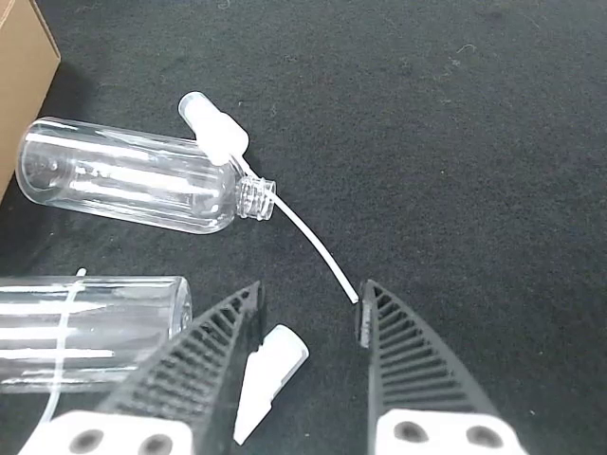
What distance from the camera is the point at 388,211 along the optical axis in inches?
8.43

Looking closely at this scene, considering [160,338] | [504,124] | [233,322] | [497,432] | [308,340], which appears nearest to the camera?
[497,432]

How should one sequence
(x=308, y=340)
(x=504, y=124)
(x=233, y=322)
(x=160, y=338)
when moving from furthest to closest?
1. (x=504, y=124)
2. (x=308, y=340)
3. (x=160, y=338)
4. (x=233, y=322)

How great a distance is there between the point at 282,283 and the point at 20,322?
3.96 inches

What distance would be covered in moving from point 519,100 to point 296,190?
14.6cm

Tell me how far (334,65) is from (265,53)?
4.6 cm

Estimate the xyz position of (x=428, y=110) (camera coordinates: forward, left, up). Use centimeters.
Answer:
(25.1, -7.6, 6.5)

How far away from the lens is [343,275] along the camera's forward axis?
0.637ft

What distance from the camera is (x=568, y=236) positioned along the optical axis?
8.14 inches

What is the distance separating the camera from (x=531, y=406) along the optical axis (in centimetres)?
16.8

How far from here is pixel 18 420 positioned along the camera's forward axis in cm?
16.5

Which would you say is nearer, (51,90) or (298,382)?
(298,382)

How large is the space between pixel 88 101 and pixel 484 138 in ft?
0.749

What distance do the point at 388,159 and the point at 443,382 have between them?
15.7 centimetres

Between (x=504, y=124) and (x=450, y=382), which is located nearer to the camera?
(x=450, y=382)

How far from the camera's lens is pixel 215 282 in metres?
0.194

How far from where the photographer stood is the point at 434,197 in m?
0.219

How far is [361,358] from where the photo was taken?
0.177 meters

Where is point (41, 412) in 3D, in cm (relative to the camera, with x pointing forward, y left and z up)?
(16.7, 9.9, -7.4)

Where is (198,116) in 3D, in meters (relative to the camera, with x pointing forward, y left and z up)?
(0.229, 0.052, 0.057)

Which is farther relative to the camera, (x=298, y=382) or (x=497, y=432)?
(x=298, y=382)

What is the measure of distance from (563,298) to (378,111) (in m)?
0.135

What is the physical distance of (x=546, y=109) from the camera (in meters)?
0.251
